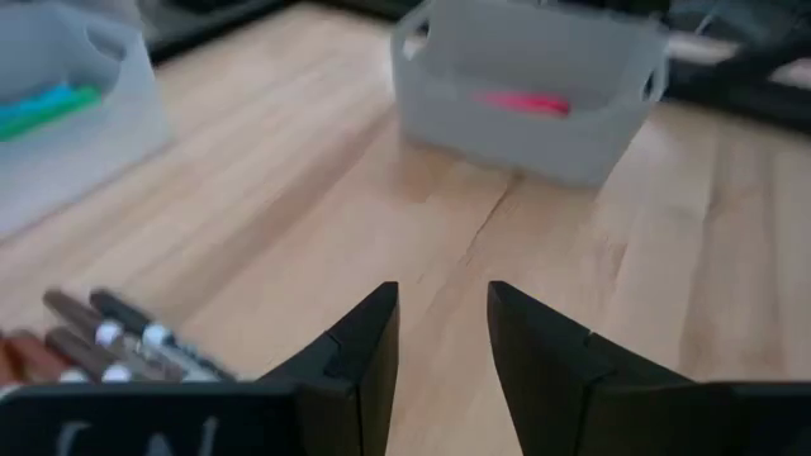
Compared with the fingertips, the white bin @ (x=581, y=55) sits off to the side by 14.2 cm right.
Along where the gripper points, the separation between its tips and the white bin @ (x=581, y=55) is 30.1 cm.
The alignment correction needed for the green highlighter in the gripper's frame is 29.7 cm left and 4.6 cm up.
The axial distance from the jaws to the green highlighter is 27.1 cm.
